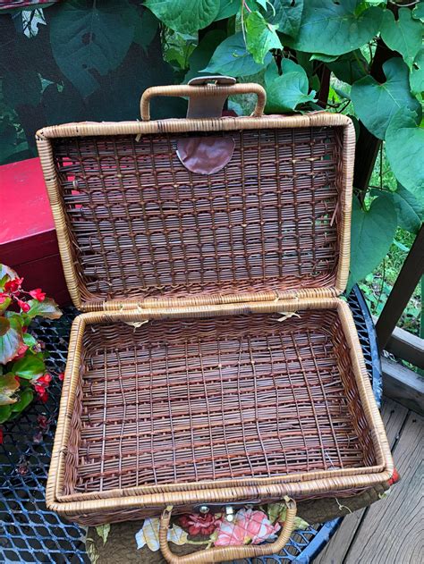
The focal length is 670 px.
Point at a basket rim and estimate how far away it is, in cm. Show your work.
Location: (218, 485)
Endpoints: (55, 442), (379, 416)
Size in pixels = √((379 − 55)² + (442 − 416)²) = 325 px
Real size ≈ 37.2 cm
Depth = focal length × real size / size in pixels = 670 × 37.2 / 325 = 76.7 cm
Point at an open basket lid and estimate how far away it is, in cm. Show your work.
Location: (200, 203)
Endpoints: (53, 208), (351, 197)
Size in pixels = √((351 − 53)² + (208 − 197)²) = 298 px
Real size ≈ 40.7 cm
Depth = focal length × real size / size in pixels = 670 × 40.7 / 298 = 91.5 cm
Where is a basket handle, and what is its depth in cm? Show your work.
Location: (205, 96)
Endpoints: (140, 100), (265, 93)
Size in pixels = √((265 − 140)² + (100 − 93)²) = 125 px
Real size ≈ 14.9 cm
Depth = focal length × real size / size in pixels = 670 × 14.9 / 125 = 79.9 cm
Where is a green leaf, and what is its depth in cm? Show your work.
Location: (370, 236)
Endpoints: (348, 291), (383, 195)
Size in pixels = √((383 − 348)² + (291 − 195)²) = 102 px
Real size ≈ 14.7 cm
Depth = focal length × real size / size in pixels = 670 × 14.7 / 102 = 96.6 cm
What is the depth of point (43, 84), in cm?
105.3
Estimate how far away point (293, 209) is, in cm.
93.1
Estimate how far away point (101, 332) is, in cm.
98.7
